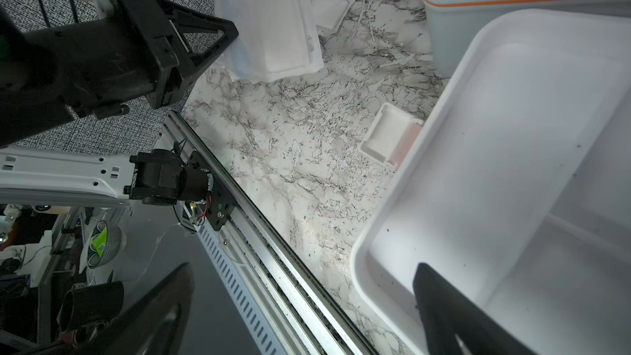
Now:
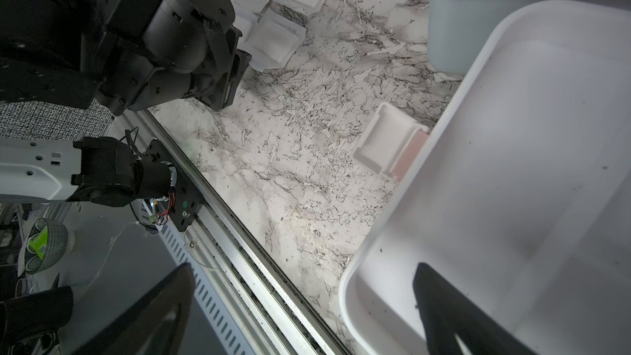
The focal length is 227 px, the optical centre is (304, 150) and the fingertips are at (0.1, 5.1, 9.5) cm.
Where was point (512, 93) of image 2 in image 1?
[497, 87]
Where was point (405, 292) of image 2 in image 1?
[409, 265]
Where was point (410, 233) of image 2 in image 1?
[412, 213]
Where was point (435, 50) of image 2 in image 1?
[438, 58]
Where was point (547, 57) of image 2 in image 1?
[525, 55]
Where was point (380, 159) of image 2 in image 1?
[384, 151]
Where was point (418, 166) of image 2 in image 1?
[413, 152]
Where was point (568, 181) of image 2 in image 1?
[545, 158]
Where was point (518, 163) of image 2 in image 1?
[504, 145]
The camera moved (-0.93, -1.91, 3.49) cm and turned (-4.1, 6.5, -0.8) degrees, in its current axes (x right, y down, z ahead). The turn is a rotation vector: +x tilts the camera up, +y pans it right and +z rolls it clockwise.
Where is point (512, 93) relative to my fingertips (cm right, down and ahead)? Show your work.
In image 1: (497, 87)
Lens distortion: small
Corrected for the turn = (497, 87) rotated by (4.1, -6.5, 0.8) degrees = (461, 78)
Shift in x = 461 - 512 = -51 px
Pixels from centre = 461 - 304 = 157 px
Depth = (focal length * move right - pixels from centre * move ahead) / shift = (227 * (-0.93) - 157 * 3.49) / (-51) = (-211.11 - 547.93) / (-51) = -759.04 / (-51) = 14.9 cm
Right of the camera: about 13.7 cm
Down from the camera: about -3.5 cm
Offset = (right, down, depth) - fingertips = (13.7, -3.5, 14.9) - (0.1, 5.1, 9.5) = (13.6, -8.6, 5.4) cm
Between the fingers? no
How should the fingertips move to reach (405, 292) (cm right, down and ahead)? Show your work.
In image 1: (409, 265)
Lens distortion: small
Corrected for the turn = (409, 265) rotated by (4.1, -6.5, 0.8) degrees = (375, 242)
Shift in y = 242 - 292 = -50 px
Pixels from centre = 242 - 150 = 92 px
Depth = (focal length * move down - pixels from centre * move ahead) / shift = (227 * (-1.91) - 92 * 3.49) / (-50) = (-433.57 - 321.08) / (-50) = -754.65 / (-50) = 15.1 cm
Right of the camera: about 6.7 cm
Down from the camera: about 8.8 cm
Offset = (right, down, depth) - fingertips = (6.7, 8.8, 15.1) - (0.1, 5.1, 9.5) = (6.6, 3.7, 5.6) cm
Between the fingers? no
